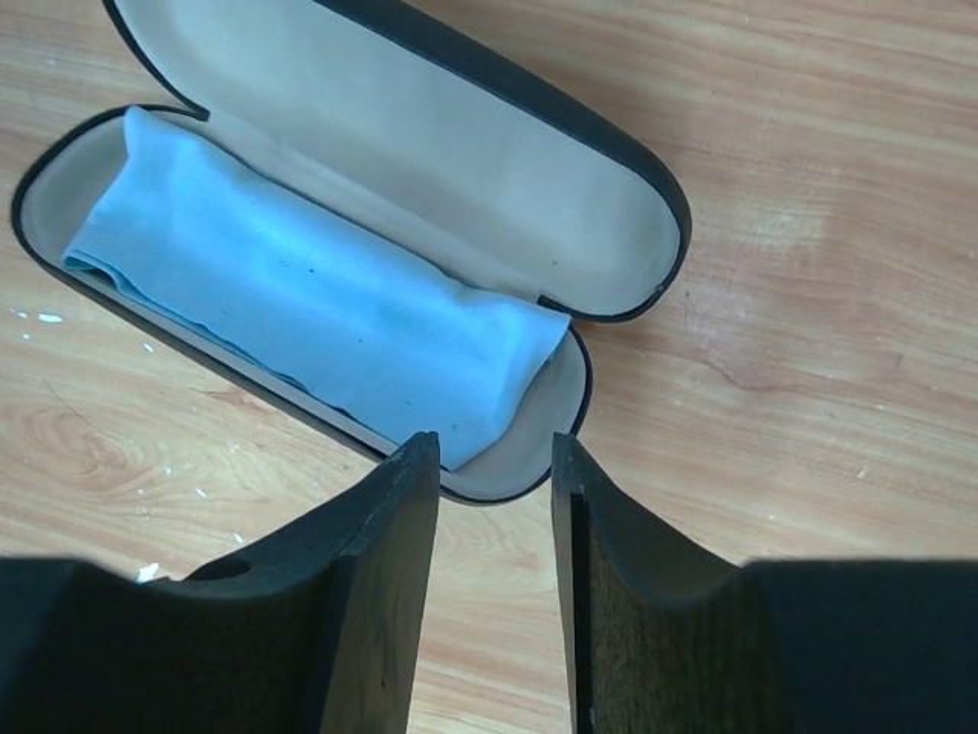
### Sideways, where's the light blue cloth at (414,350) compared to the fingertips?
left 0.023 meters

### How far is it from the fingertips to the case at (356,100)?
about 0.100 meters

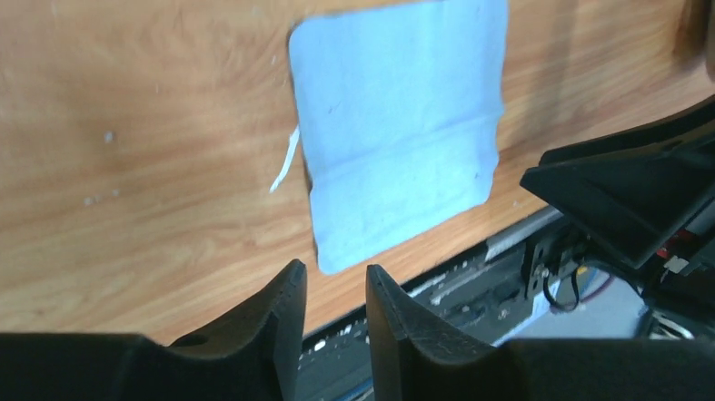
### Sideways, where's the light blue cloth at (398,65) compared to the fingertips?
right 0.030 meters

